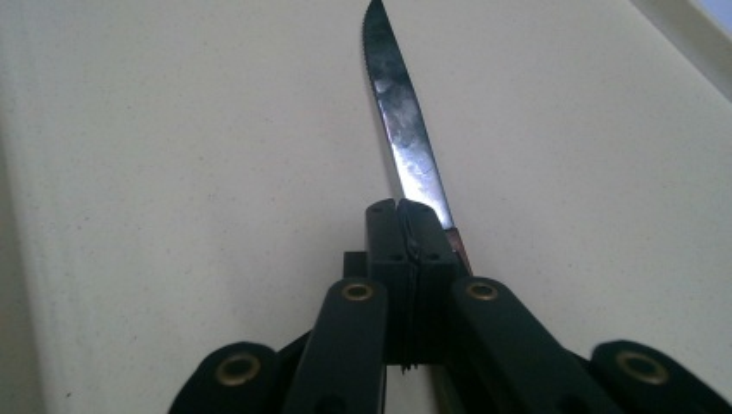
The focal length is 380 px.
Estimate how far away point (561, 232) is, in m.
0.124
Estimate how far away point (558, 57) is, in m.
0.156
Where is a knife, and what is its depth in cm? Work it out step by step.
Position in the image: (392, 88)
Endpoints: (390, 147), (427, 135)
Size in pixels = sqrt((427 - 390)^2 + (147 - 135)^2) = 39 px
Actual size: about 1.4 cm
Depth = focal length * actual size / size in pixels = 380 * 1.4 / 39 = 13.6 cm
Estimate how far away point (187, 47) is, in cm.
13.8
